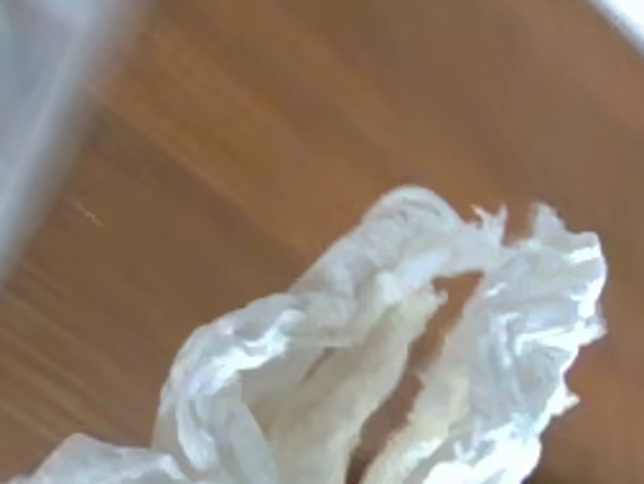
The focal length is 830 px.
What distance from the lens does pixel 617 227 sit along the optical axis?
1.157ft

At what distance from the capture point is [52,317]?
0.887ft

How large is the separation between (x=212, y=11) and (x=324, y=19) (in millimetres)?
41

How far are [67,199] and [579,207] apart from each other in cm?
20.1

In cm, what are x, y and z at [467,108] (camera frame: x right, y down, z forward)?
(5.4, -5.0, 32.6)

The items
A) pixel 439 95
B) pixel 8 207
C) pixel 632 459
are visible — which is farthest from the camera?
pixel 632 459

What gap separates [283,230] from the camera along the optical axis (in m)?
0.30

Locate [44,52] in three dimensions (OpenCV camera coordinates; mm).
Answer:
(-90, -61, 268)

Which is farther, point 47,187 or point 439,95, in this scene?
point 439,95

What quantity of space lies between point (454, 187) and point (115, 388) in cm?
14.8

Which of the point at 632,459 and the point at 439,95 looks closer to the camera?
the point at 439,95

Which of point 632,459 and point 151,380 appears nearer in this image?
point 151,380

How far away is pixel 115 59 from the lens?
0.28 m

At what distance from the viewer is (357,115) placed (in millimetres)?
309

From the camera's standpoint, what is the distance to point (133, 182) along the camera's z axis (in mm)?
280

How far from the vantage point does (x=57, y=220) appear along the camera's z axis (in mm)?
271

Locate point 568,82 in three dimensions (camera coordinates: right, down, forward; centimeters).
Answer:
(9.6, -6.1, 34.2)

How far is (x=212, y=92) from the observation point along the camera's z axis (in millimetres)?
289

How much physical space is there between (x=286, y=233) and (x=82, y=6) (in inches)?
4.02

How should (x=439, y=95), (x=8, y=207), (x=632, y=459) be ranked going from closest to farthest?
(x=8, y=207), (x=439, y=95), (x=632, y=459)

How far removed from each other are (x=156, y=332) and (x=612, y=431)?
0.20 meters

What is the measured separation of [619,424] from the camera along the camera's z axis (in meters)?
0.36

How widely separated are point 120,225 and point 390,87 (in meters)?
0.11
